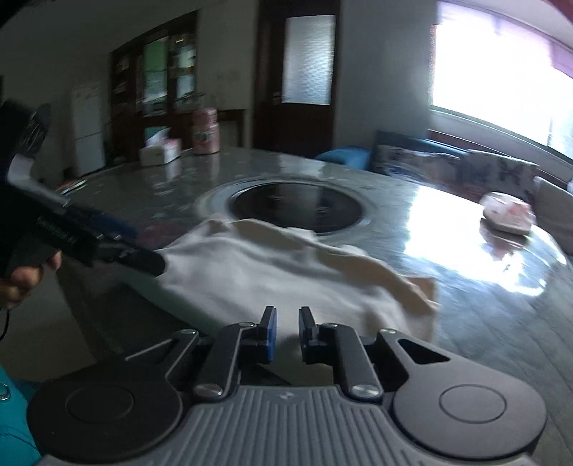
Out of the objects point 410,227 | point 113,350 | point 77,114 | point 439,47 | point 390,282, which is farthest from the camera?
point 77,114

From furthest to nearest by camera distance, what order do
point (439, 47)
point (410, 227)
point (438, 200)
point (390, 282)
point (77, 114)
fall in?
1. point (77, 114)
2. point (439, 47)
3. point (438, 200)
4. point (410, 227)
5. point (390, 282)

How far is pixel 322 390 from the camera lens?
0.06 meters

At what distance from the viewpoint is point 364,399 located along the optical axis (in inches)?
2.04

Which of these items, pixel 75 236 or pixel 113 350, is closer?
pixel 75 236

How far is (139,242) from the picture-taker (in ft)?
1.03

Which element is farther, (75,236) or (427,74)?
(427,74)

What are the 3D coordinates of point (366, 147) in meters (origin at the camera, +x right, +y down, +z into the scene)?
(0.666, -0.834, 2.027)

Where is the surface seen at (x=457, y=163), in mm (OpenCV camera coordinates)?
(1227, -610, 1557)

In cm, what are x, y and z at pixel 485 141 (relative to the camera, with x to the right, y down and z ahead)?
(195.6, -105.1, 191.9)

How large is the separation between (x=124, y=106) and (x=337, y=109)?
3.72 meters

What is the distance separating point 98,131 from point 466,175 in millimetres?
4800

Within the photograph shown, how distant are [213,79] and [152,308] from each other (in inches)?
117.75

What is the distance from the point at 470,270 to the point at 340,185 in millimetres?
343

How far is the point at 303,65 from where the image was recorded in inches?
89.02

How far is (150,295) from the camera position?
0.700 feet

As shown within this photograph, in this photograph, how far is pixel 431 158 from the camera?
1620mm

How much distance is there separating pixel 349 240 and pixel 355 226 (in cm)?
5.0

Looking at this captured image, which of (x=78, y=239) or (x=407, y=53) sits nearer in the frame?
(x=78, y=239)

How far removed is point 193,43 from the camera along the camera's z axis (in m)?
2.35

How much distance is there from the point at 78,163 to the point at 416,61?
4.53 metres

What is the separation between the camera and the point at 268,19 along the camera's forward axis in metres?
1.96

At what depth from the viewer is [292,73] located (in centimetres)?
235.0
